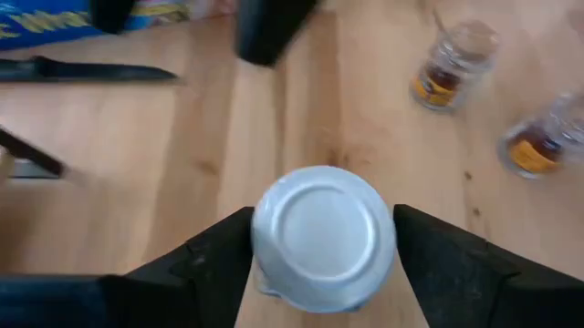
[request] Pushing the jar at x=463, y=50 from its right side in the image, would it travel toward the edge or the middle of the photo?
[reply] The middle.
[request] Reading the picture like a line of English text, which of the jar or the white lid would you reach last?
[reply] The jar.
